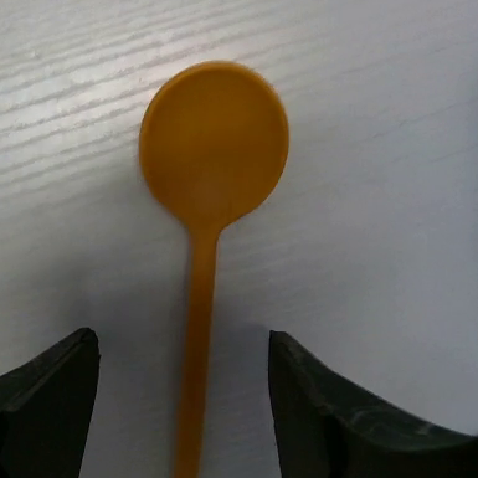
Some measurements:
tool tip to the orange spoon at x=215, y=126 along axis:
3.3 cm
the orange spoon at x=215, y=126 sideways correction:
right 0.9 cm
